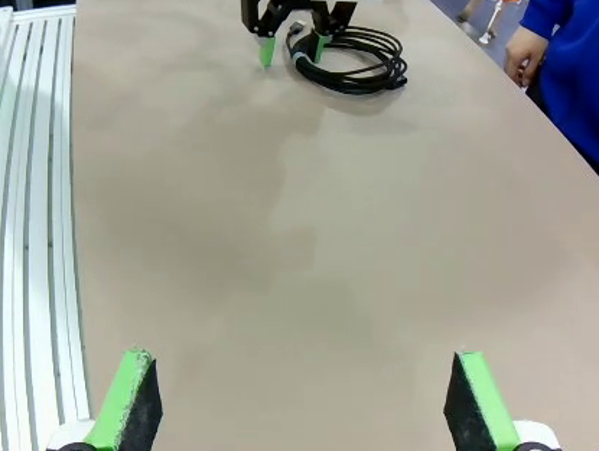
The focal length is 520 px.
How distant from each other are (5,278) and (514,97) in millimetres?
690

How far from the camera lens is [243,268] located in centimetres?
40.8

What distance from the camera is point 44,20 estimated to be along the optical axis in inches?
35.74

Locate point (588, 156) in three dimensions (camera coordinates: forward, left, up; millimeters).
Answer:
(779, -482, 116)

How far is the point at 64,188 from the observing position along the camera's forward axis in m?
0.621

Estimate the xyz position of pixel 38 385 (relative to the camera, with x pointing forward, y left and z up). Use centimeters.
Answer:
(45.3, 25.6, -15.6)

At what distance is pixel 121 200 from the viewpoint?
43.5cm

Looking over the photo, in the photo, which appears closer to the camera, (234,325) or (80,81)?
(234,325)

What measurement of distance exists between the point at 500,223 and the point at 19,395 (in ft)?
1.649

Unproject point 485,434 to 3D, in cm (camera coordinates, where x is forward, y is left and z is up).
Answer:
(10.2, -4.1, -4.5)

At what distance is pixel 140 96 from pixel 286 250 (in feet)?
0.829

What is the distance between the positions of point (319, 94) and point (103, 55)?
10.50 inches

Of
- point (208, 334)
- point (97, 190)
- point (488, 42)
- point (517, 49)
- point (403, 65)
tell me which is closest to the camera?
point (208, 334)

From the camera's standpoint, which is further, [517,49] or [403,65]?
[517,49]

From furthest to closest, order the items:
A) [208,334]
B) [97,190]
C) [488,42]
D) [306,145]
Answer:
[488,42]
[306,145]
[97,190]
[208,334]

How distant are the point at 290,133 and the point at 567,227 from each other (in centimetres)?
31.0

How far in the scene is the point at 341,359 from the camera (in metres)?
0.368

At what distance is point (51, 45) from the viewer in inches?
33.28

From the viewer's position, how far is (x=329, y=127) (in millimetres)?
546

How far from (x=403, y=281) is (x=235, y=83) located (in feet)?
0.991

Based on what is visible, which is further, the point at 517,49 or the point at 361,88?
the point at 517,49

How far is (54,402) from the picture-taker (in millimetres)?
446

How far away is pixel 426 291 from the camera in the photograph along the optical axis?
1.386 feet
